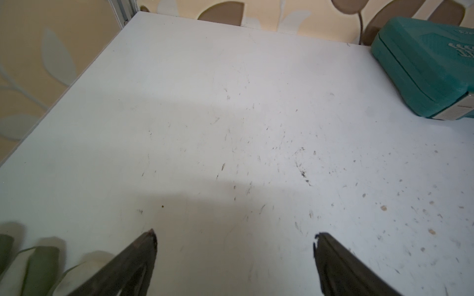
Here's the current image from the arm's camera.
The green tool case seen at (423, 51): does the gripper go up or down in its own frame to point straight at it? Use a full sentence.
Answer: To aim directly at the green tool case seen at (423, 51), the end effector must shift, in its own frame, up.
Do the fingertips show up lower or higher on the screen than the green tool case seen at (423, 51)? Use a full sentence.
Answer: The fingertips are lower in the shot.
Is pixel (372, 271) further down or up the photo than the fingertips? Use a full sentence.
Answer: In the photo, pixel (372, 271) appears further down.
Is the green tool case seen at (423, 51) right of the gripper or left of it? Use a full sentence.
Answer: To line up with the green tool case seen at (423, 51), the gripper must shift right.
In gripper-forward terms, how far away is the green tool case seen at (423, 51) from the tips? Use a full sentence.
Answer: Counting only the direction the gripper points, the green tool case seen at (423, 51) is ahead of the jaw tips by 21.1 cm.
